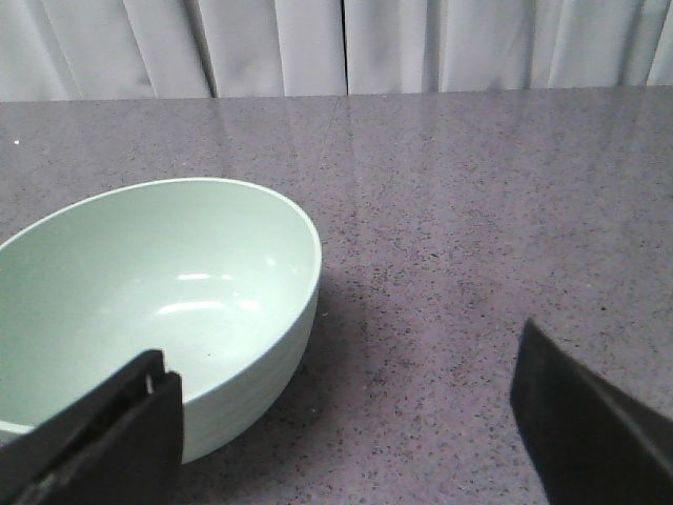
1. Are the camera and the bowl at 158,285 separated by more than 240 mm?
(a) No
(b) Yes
b
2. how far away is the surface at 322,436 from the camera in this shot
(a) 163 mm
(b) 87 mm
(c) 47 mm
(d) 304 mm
d
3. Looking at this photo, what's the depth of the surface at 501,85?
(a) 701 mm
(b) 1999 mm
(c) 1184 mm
a
